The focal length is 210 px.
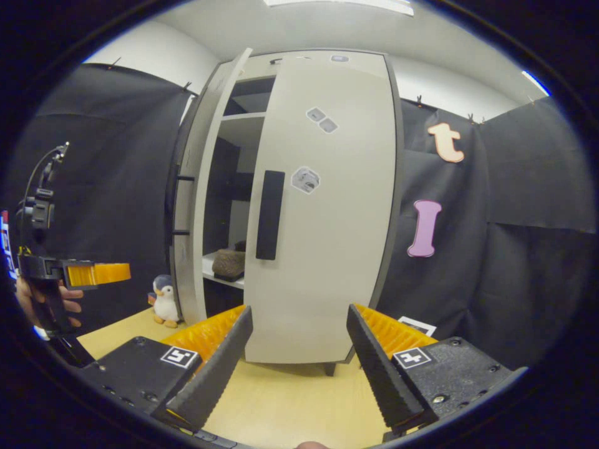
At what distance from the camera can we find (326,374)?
0.42 metres

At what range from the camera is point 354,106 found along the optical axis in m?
0.30

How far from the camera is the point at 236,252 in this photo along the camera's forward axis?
0.47m

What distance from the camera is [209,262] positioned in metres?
0.53

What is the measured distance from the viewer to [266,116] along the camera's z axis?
11.30 inches

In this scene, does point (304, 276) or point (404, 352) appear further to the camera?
point (304, 276)

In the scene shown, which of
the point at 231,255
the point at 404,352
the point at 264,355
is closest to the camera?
the point at 404,352

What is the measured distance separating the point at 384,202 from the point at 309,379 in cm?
55.5

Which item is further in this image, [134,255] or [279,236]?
[134,255]

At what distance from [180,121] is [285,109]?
1.00 meters

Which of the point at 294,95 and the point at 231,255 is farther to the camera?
the point at 231,255

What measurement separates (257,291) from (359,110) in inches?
16.27

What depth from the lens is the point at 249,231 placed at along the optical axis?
1.010 feet

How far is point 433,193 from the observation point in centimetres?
81.3

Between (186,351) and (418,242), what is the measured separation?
104.7 centimetres

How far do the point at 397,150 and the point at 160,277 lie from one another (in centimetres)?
77.8

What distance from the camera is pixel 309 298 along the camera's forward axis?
1.087ft

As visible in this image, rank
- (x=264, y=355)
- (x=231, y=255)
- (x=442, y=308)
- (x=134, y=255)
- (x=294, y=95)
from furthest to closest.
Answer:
1. (x=442, y=308)
2. (x=134, y=255)
3. (x=231, y=255)
4. (x=264, y=355)
5. (x=294, y=95)

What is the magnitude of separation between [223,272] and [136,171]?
792mm

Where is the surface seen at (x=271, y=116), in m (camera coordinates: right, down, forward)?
(-0.046, -0.206, 0.289)

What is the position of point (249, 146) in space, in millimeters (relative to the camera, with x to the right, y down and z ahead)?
(-190, -344, 699)

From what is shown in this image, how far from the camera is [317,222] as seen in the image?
1.046 ft

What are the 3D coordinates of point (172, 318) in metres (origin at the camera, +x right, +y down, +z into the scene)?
(-0.443, 0.370, 0.514)
